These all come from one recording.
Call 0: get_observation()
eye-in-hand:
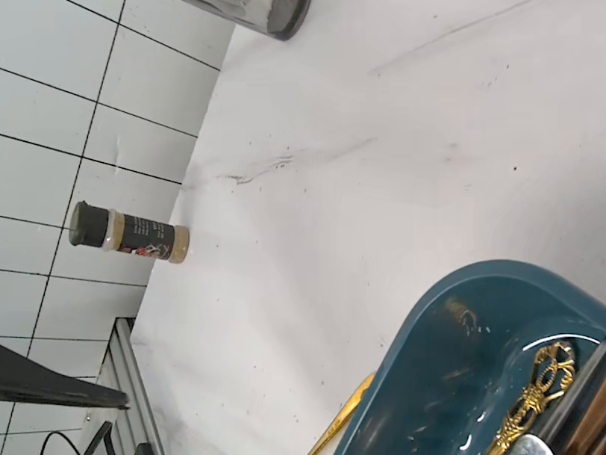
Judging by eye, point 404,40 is 332 mm from the camera.
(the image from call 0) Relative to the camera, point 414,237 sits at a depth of 286 mm.
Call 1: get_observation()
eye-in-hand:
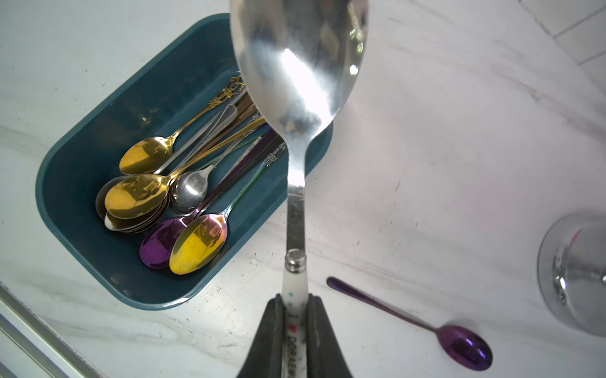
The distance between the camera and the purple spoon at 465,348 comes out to 245 mm.
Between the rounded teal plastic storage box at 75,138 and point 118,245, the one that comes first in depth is the rounded teal plastic storage box at 75,138.
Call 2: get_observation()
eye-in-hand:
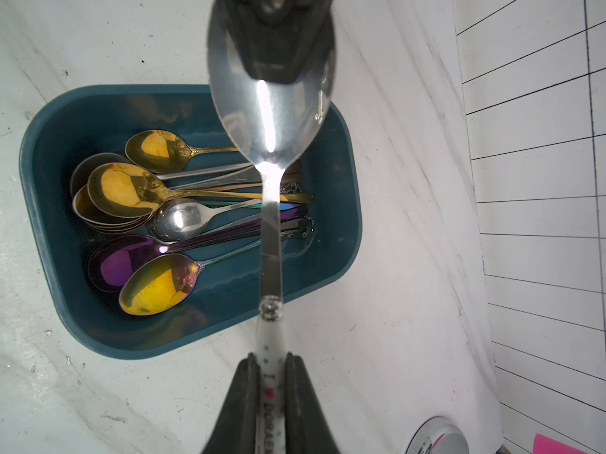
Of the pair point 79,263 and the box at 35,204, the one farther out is point 79,263.
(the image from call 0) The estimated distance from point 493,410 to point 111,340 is 606 mm.
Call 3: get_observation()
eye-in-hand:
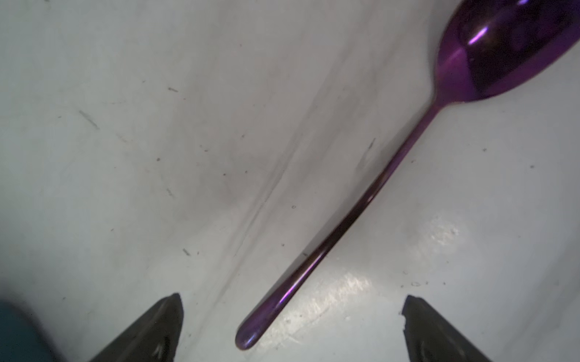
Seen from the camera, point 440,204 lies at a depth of 112 mm.
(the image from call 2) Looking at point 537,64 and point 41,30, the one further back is point 537,64.
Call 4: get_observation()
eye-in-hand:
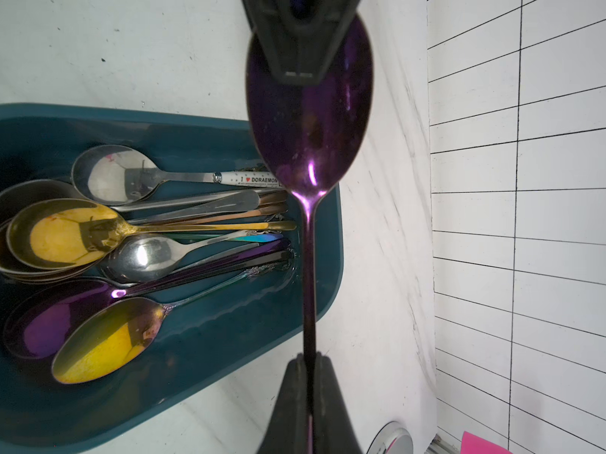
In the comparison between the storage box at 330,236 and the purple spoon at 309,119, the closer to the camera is the purple spoon.
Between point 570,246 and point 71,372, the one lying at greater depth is point 570,246.
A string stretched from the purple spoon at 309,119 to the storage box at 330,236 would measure 173 mm.
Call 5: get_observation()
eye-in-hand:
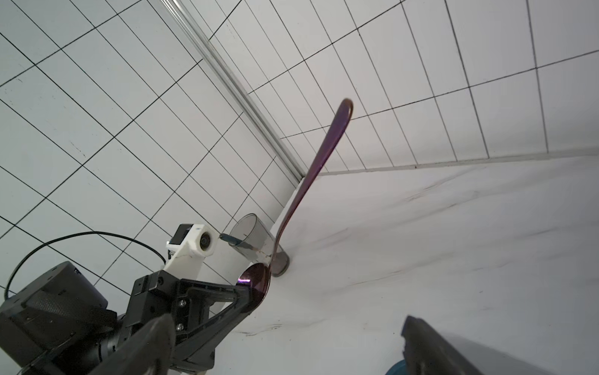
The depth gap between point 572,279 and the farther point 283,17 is 194 mm.
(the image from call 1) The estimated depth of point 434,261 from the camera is 269 mm.
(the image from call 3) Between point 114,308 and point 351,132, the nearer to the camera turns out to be point 351,132.
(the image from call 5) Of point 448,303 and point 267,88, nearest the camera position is point 448,303.
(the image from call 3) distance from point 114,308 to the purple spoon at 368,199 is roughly 159 mm
